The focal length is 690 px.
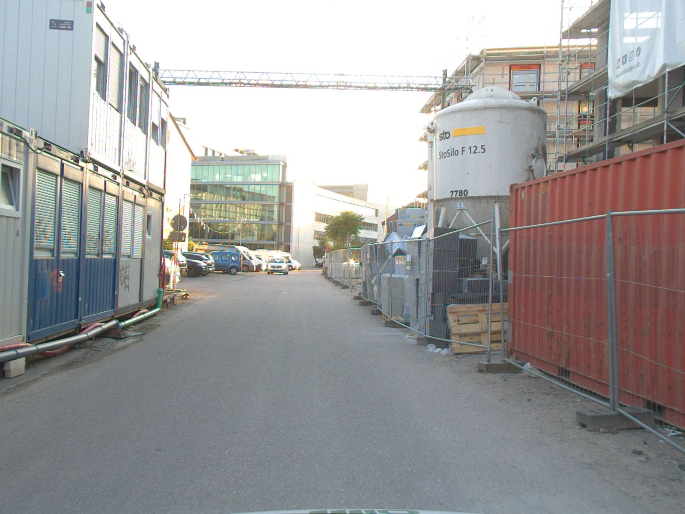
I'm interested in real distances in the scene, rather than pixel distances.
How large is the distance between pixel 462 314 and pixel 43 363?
669 cm

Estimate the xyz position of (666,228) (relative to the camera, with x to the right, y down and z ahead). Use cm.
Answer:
(312, -26, 671)

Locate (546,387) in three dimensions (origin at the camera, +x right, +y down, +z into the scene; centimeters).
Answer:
(261, 159, 893)

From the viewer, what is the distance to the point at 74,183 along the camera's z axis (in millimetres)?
11171

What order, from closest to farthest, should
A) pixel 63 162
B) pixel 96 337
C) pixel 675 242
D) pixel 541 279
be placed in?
1. pixel 675 242
2. pixel 541 279
3. pixel 63 162
4. pixel 96 337

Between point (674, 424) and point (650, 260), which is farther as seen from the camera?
point (650, 260)

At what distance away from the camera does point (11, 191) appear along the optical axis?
866cm

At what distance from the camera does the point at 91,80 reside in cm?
1240

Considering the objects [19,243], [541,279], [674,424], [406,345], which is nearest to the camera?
[674,424]

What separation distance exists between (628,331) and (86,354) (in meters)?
8.28

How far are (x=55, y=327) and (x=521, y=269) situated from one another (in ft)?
23.4

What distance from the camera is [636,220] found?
6.17 m

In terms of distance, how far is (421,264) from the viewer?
46.1ft

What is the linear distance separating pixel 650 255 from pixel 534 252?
297 centimetres

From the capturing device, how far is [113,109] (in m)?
13.6

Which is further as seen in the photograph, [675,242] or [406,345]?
[406,345]

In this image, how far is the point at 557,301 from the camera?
9137 mm

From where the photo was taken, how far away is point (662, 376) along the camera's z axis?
667 cm

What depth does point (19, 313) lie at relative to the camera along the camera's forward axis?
917cm

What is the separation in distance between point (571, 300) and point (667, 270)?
6.72ft

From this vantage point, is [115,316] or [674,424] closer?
[674,424]

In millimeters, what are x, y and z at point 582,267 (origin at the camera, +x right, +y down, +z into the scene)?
(2891, 118, 8406)

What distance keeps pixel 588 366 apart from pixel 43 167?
768cm
